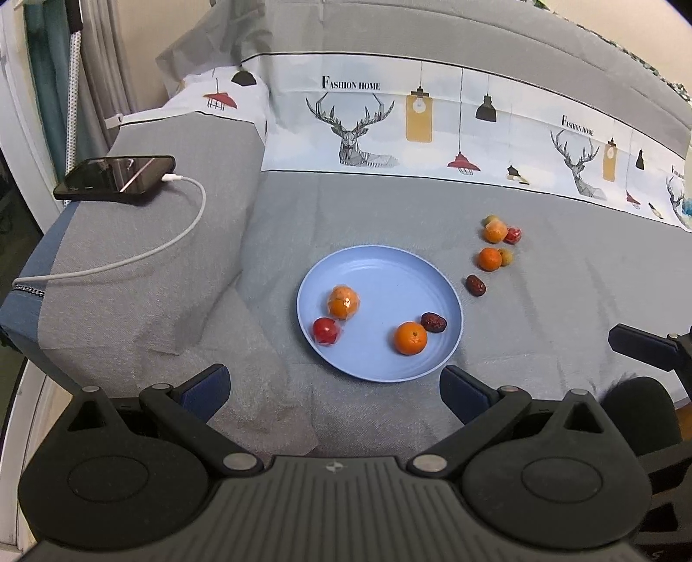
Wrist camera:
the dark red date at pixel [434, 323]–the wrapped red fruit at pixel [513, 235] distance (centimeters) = 25.5
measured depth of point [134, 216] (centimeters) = 26.9
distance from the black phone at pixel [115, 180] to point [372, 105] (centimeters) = 55.4
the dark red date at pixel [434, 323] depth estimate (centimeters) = 37.4
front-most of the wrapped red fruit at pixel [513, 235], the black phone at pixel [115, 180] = black phone
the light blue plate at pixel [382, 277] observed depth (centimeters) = 43.2
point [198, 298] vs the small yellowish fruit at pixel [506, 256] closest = point [198, 298]
